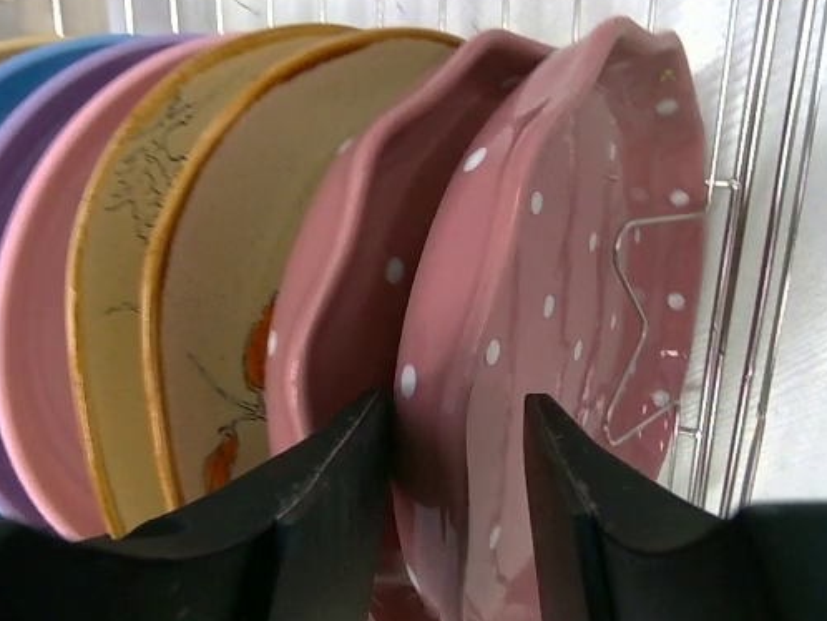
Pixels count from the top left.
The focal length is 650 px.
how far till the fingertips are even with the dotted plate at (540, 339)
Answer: 2.4 cm.
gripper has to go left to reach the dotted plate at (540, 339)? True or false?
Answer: False.
